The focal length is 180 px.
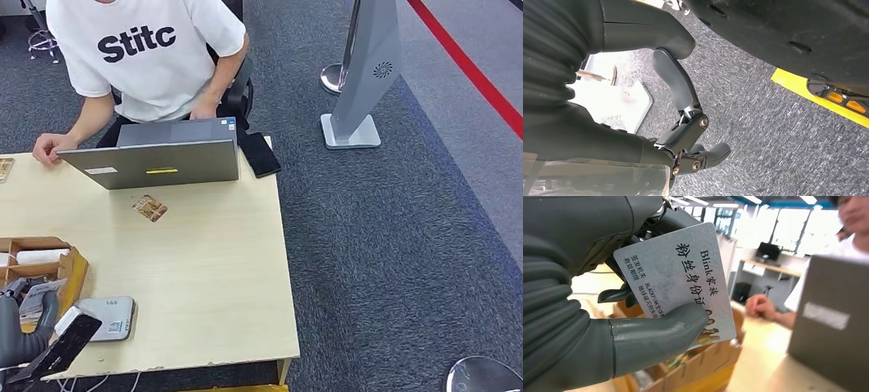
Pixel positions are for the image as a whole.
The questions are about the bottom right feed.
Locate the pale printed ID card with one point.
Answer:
[674, 282]

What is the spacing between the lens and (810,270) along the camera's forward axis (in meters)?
0.299
